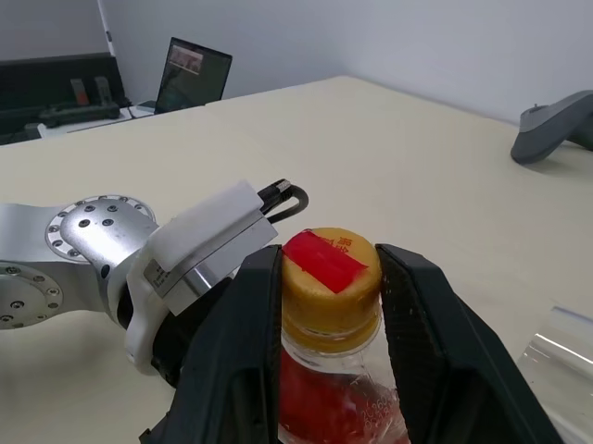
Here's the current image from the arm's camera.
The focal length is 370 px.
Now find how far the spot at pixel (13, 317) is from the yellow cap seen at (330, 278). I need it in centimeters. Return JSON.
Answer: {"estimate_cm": 21.3}
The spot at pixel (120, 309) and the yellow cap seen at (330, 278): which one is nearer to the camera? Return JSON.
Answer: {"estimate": "yellow cap seen at (330, 278)"}
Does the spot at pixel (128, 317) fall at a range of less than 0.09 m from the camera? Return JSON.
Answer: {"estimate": false}
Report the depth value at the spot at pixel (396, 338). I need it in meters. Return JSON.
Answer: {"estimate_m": 0.082}
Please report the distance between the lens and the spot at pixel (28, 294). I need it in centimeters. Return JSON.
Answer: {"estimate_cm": 19.9}
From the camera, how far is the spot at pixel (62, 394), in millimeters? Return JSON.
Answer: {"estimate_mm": 235}
